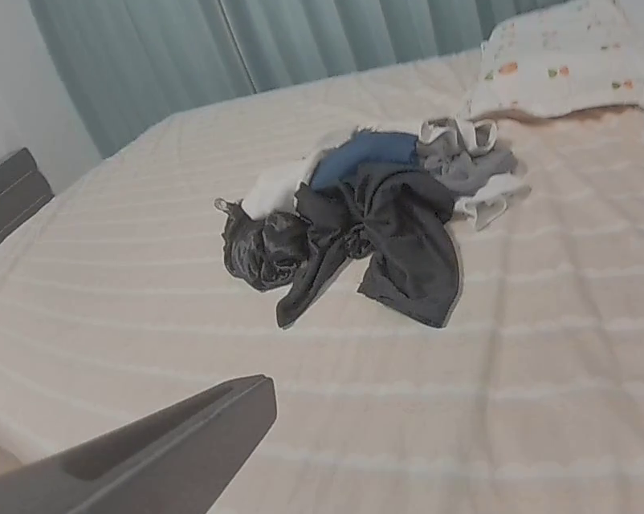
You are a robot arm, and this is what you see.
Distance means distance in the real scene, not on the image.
Euclidean distance the spot at <409, 74> to the spot at <548, 261>: 97.1 cm.
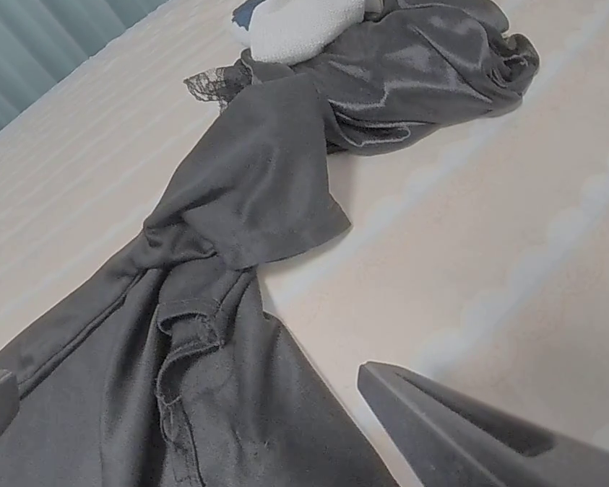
Euclidean distance the spot at <195, 128> to the spot at <454, 432>: 35.0 cm.
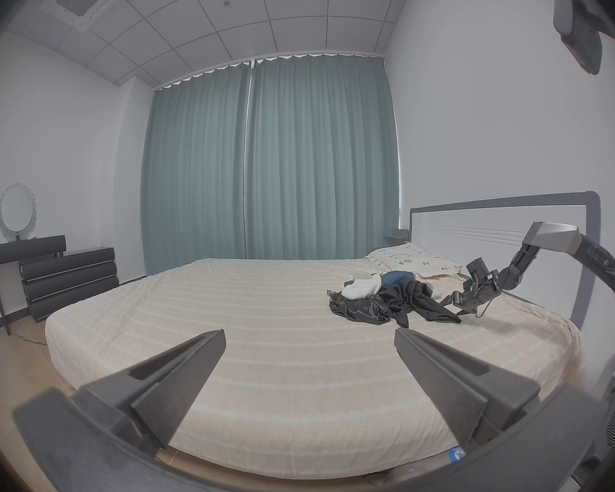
Euclidean distance the spot at <448, 285> to the spot at <369, 132>: 176.5 cm.
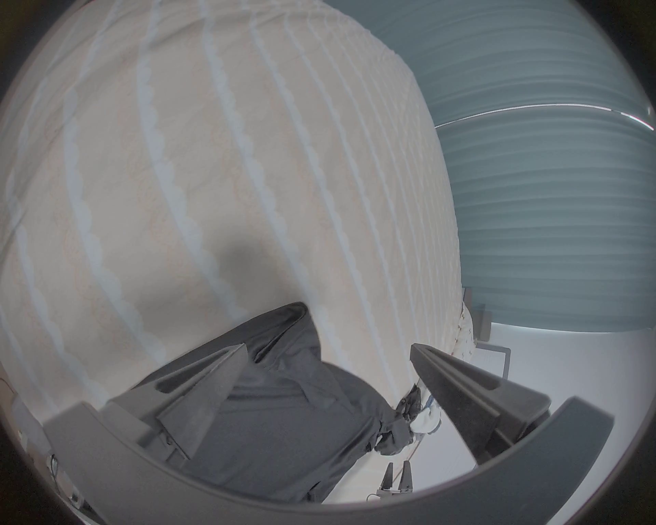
Euclidean distance the spot at <271, 170> to the spot at <373, 149>: 21.6 cm.
